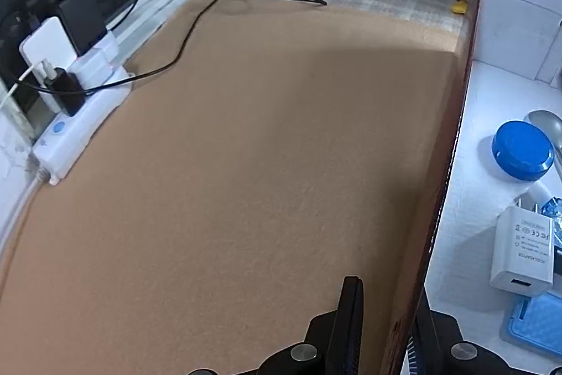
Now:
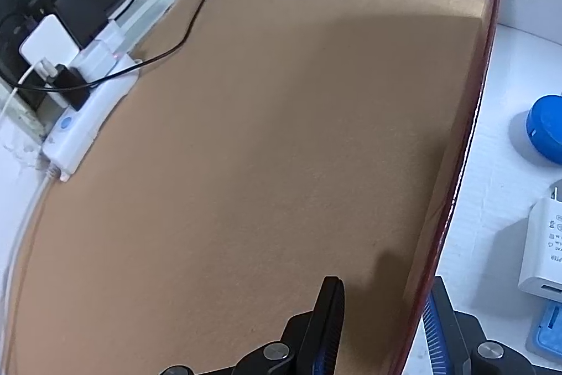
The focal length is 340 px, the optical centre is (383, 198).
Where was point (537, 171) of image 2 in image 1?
[503, 186]
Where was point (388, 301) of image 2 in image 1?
[373, 298]
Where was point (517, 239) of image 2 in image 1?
[486, 243]
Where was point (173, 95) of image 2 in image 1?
[166, 109]
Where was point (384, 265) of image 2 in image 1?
[370, 267]
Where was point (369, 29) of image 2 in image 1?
[351, 59]
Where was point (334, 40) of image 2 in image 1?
[319, 68]
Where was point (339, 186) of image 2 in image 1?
[327, 198]
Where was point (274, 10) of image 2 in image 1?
[263, 37]
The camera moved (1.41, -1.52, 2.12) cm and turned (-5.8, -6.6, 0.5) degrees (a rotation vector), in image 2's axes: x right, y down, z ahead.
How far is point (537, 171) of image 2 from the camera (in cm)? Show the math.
Same point in image 1: (503, 186)
Lens distortion: too large to triangulate
Depth by eye ≈ 19.6 cm
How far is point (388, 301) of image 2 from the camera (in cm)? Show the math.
Same point in image 1: (373, 298)
Lens distortion: small
Corrected for the turn = (373, 298) rotated by (5.8, 6.6, -0.5) degrees = (413, 262)
Shift in y = 262 − 301 = -39 px
Pixels from centre = 262 − 198 = 64 px
Depth = (focal length × move down − pixels from centre × move ahead) / shift = (340 × (-1.52) − 64 × 2.12) / (-39) = (-516.8 − 135.68) / (-39) = -652.48 / (-39) = 16.7 cm
